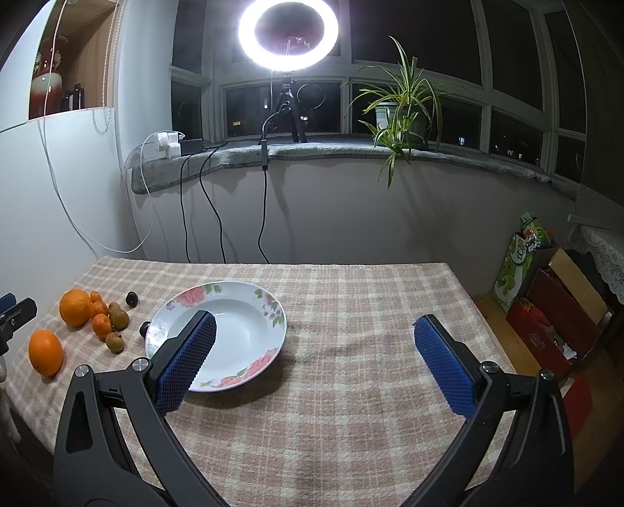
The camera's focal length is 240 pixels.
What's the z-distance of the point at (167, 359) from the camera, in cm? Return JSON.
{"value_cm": 6.7}

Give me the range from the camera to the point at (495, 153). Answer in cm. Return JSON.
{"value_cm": 113.7}

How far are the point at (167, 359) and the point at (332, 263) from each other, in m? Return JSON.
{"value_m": 0.583}

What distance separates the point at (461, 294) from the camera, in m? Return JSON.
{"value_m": 0.335}

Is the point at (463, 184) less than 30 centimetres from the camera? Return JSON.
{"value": false}

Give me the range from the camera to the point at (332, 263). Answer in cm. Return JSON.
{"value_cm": 64.2}

